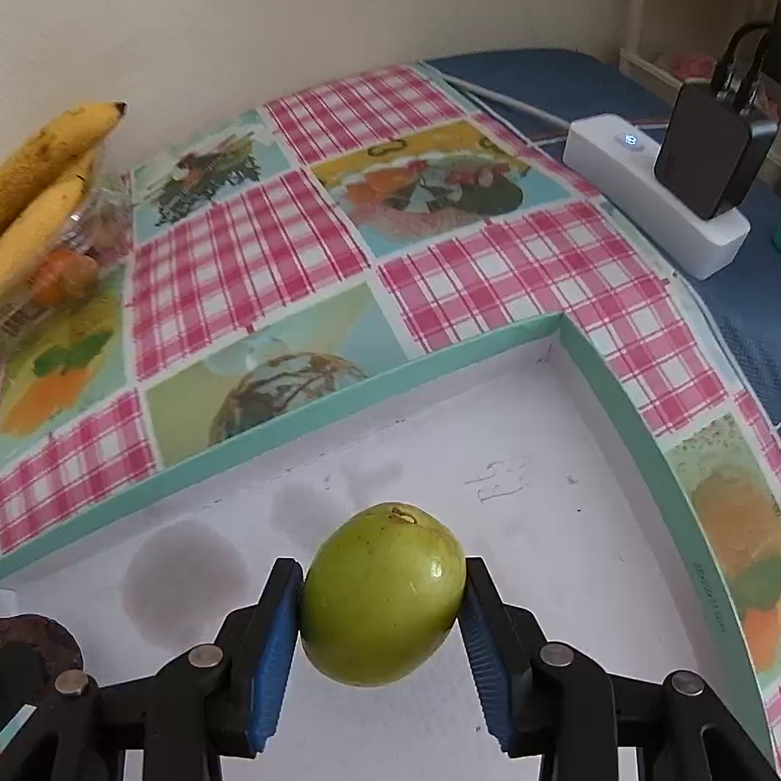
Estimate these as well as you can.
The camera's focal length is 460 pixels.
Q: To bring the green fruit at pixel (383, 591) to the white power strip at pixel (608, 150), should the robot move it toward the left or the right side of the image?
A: Right
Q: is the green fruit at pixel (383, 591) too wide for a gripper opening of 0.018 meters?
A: Yes
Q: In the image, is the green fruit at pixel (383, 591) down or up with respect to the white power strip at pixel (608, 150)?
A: Down
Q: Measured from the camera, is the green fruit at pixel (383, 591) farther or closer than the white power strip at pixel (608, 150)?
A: Closer
